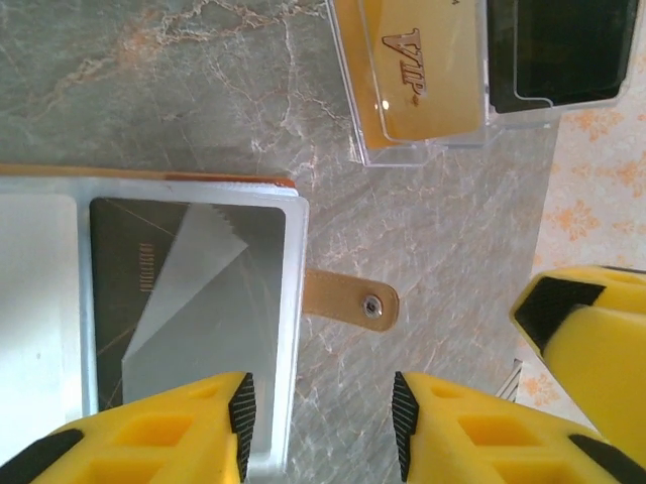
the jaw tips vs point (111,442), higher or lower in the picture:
higher
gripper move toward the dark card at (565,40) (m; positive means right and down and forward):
(0.108, -0.077, 0.131)
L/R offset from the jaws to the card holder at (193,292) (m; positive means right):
-0.040
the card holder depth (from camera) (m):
0.122
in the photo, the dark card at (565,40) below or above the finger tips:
above
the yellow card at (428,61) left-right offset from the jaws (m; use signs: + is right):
0.045
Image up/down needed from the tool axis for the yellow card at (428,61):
up
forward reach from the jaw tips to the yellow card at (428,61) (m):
0.123
